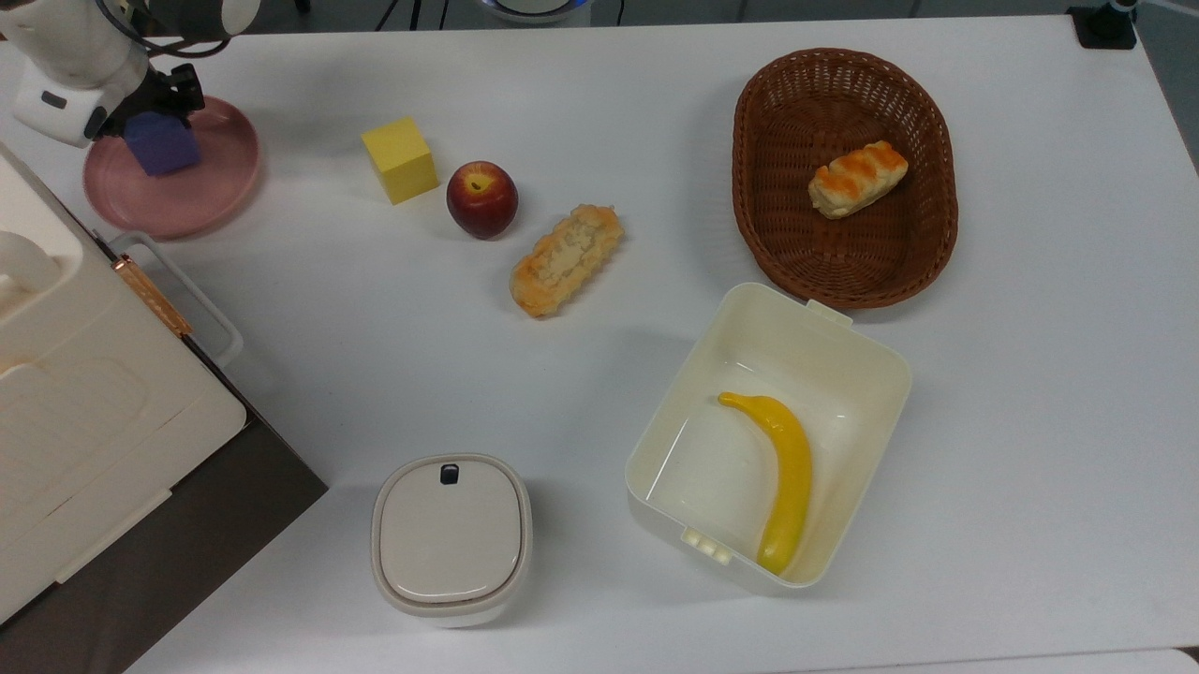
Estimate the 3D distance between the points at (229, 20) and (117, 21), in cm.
10.7
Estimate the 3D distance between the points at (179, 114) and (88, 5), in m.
0.27
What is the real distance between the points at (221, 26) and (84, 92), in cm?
15.0
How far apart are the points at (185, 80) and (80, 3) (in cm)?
22.5
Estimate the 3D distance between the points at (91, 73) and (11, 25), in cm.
9.0
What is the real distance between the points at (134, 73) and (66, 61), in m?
0.08
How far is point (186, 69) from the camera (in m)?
0.87
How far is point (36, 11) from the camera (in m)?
0.62
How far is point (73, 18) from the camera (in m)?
0.65
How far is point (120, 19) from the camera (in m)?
0.73
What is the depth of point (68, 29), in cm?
65.5
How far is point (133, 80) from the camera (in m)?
0.77
